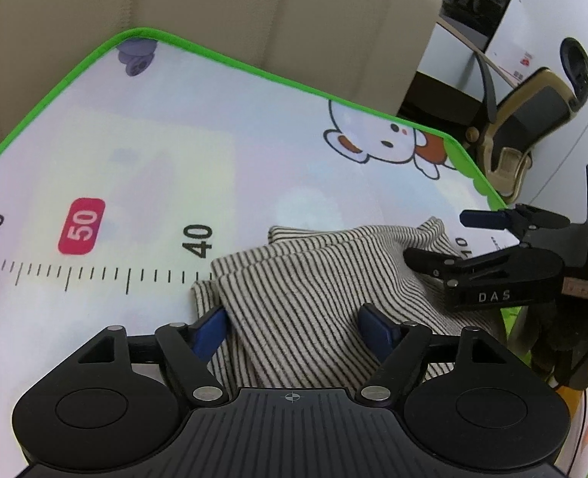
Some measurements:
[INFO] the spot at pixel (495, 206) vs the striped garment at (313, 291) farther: The spot at pixel (495, 206).
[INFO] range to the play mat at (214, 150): 28.4 centimeters.
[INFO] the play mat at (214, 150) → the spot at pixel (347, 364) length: 24.2 centimeters.
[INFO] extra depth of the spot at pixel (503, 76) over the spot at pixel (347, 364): 65.9 centimeters.
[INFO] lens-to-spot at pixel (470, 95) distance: 79.8 centimeters.
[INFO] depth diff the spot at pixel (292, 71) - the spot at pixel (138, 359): 29.9 centimeters.
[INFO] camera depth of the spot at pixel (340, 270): 16.2 centimeters.
